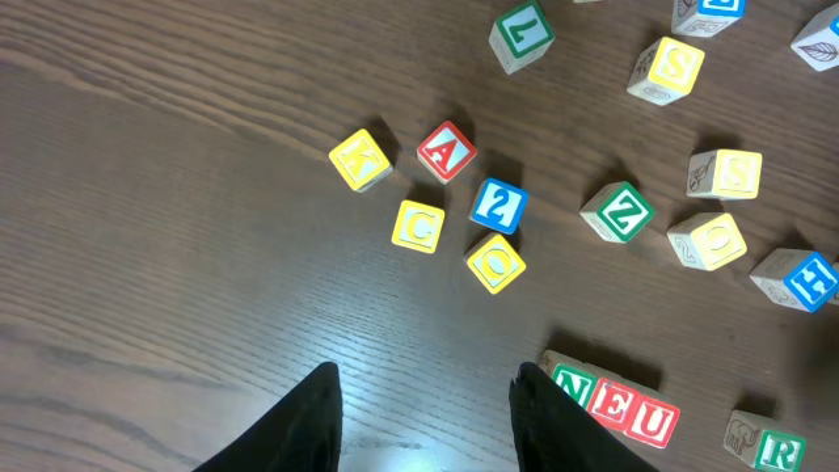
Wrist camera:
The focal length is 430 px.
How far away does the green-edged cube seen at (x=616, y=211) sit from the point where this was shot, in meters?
Its depth is about 0.278 m.
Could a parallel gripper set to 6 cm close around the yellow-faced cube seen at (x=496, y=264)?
Yes.
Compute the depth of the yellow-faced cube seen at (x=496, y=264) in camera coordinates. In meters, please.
Estimated at 0.281 m.
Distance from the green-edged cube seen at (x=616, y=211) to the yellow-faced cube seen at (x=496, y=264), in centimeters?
Looks like 8.6 cm.
